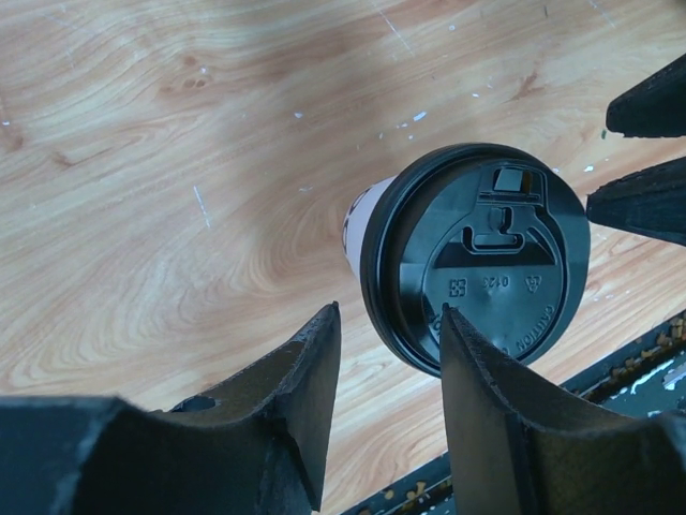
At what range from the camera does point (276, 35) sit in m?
0.248

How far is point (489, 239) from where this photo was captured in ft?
0.505

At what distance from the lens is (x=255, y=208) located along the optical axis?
260mm

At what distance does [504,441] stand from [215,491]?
0.126 ft

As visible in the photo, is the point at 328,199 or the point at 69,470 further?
the point at 328,199

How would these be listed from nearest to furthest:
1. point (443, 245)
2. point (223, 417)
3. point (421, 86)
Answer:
point (223, 417) < point (443, 245) < point (421, 86)

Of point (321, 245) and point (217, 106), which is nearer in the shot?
point (217, 106)

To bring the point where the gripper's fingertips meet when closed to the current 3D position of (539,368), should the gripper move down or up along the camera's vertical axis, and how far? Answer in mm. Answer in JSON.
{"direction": "down", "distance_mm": 60}

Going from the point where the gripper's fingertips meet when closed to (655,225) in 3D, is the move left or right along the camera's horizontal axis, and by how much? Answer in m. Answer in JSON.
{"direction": "right", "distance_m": 0.074}

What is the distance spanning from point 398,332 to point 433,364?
1.9 cm

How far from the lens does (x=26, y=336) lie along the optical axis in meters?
0.249

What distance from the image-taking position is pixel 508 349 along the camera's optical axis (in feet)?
0.538

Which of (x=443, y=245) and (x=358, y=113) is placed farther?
(x=358, y=113)

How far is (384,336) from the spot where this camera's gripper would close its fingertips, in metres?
0.015

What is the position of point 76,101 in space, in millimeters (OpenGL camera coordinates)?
(-127, 75, -236)

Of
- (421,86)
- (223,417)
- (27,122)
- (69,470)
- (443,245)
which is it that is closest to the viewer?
(69,470)

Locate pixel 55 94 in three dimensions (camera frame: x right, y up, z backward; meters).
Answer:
(-0.135, 0.077, -0.234)

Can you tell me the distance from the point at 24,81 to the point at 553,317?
0.257 meters

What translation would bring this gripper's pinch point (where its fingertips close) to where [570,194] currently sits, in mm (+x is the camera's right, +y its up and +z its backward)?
(66, 41, -9)

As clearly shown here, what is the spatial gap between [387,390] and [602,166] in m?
0.208

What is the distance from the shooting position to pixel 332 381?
12.6cm

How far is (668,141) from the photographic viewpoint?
305mm

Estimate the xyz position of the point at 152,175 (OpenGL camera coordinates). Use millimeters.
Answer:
(-96, 42, -248)

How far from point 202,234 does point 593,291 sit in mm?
261

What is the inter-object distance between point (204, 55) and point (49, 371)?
180mm

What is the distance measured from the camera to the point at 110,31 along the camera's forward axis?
234 millimetres

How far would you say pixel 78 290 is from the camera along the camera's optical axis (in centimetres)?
25.0
